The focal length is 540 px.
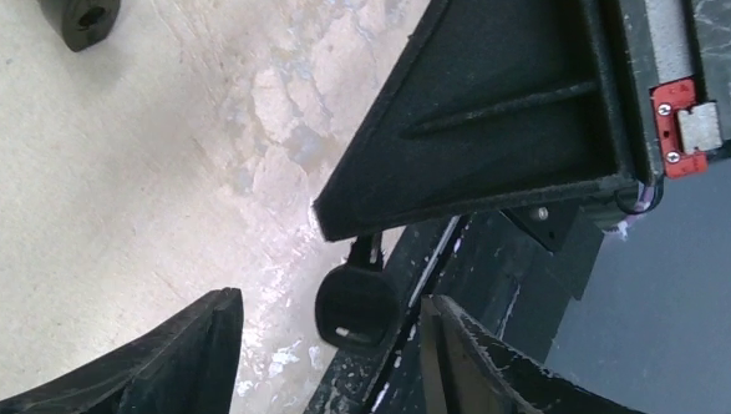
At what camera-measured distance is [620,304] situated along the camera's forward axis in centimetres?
44.8

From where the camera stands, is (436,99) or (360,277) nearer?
(436,99)

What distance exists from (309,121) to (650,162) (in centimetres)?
23.7

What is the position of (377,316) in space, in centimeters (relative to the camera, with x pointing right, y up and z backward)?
(0.4, -3.3, -16.0)

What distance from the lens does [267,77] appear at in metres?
0.313

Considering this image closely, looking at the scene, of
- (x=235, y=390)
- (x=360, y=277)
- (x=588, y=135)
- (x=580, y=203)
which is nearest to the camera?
(x=588, y=135)

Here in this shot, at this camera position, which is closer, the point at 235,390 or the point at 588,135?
the point at 588,135

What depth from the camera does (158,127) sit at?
27.8 centimetres

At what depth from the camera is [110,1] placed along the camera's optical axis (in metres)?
0.238

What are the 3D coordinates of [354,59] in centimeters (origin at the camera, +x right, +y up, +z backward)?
(-0.8, 9.5, -34.6)

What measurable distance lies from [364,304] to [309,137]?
18.1 cm

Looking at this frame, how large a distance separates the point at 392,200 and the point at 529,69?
0.156ft

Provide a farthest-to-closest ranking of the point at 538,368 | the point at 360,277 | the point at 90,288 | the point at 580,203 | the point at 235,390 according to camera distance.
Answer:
1. the point at 580,203
2. the point at 235,390
3. the point at 90,288
4. the point at 360,277
5. the point at 538,368

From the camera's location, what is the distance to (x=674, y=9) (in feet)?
0.336

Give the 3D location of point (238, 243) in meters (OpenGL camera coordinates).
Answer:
(-0.070, -0.020, -0.293)

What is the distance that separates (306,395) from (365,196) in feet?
0.637

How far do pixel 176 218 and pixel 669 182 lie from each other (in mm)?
449

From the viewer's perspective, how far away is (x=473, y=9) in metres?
0.128

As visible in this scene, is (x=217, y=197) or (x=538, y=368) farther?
(x=217, y=197)

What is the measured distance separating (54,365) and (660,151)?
25.6 cm

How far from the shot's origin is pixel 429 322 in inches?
5.28

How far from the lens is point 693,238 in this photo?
51.7cm

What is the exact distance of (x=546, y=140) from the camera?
131mm
